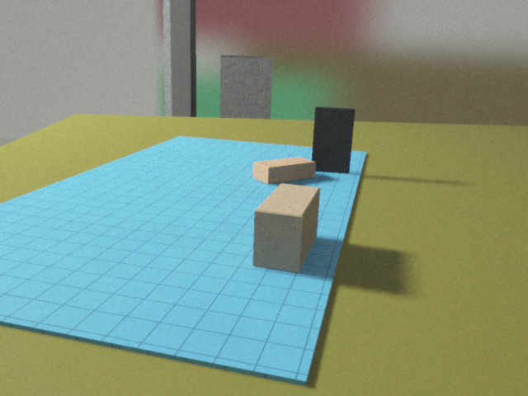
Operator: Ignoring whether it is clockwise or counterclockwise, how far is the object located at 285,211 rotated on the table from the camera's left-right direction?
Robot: 75°
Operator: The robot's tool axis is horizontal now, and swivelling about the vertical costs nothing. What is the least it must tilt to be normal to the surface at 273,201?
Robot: 90°
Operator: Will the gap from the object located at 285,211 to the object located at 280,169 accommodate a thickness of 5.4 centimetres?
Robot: yes
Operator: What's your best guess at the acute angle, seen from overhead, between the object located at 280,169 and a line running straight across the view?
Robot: 34°
